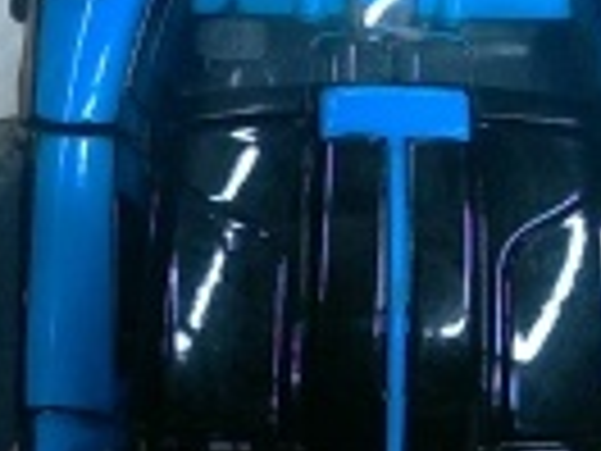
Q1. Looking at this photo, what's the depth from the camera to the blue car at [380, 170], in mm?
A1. 77 millimetres from the camera.

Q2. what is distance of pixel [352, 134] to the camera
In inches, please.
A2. Depth: 3.0 inches.

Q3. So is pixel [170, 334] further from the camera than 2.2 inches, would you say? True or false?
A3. true

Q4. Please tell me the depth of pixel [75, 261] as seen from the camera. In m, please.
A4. It's roughly 0.083 metres from the lens.

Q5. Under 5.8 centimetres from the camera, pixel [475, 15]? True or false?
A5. false

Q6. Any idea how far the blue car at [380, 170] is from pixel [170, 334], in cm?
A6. My estimate is 2.1 centimetres.

